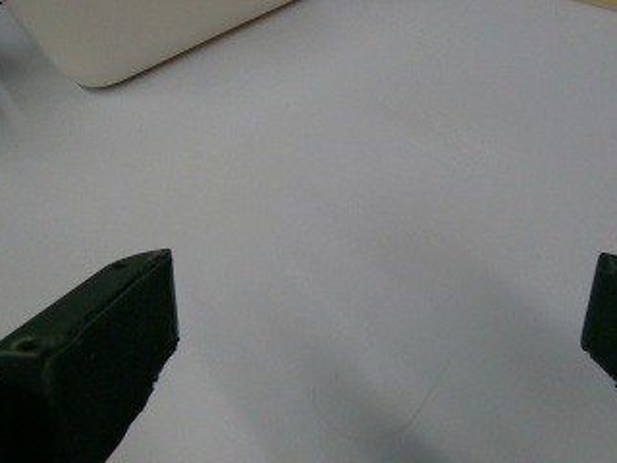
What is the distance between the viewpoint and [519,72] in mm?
274

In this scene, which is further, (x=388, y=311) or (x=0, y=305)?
(x=0, y=305)

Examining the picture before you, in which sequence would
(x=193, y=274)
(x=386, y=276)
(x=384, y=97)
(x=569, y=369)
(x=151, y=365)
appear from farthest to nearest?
(x=384, y=97), (x=193, y=274), (x=386, y=276), (x=569, y=369), (x=151, y=365)

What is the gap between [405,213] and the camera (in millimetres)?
213

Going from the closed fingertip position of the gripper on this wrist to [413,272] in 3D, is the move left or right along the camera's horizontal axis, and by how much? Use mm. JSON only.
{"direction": "right", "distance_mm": 32}

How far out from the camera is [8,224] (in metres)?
0.26

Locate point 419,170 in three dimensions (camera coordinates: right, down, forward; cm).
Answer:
(6.2, -3.4, 23.0)

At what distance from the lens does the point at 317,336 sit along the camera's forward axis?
0.587 ft

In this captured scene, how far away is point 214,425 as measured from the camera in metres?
0.16

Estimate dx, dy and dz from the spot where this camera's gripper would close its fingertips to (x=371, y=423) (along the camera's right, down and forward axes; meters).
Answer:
(0.007, 0.064, 0.041)

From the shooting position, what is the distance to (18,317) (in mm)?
214

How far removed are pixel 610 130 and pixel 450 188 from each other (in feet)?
0.34

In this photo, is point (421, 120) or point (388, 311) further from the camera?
point (421, 120)

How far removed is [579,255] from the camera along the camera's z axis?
0.587 ft

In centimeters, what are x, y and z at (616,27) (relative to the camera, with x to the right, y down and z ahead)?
(22.6, -14.9, 29.0)

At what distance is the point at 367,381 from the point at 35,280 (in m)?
0.18

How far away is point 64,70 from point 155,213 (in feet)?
0.55

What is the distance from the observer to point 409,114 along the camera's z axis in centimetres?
26.4

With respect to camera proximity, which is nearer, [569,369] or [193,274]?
[569,369]

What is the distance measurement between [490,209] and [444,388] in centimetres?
9.5

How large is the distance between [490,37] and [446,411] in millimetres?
279

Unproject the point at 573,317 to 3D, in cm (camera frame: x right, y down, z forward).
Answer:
(10.8, 3.5, 16.2)

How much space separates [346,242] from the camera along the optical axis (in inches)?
8.19

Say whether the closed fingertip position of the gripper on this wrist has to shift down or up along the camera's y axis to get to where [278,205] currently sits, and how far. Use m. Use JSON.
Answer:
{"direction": "up", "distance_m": 0.021}

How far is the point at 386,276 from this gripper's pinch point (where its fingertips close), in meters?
0.08

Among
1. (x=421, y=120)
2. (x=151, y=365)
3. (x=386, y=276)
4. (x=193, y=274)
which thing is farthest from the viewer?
(x=421, y=120)

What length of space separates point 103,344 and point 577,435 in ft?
0.50
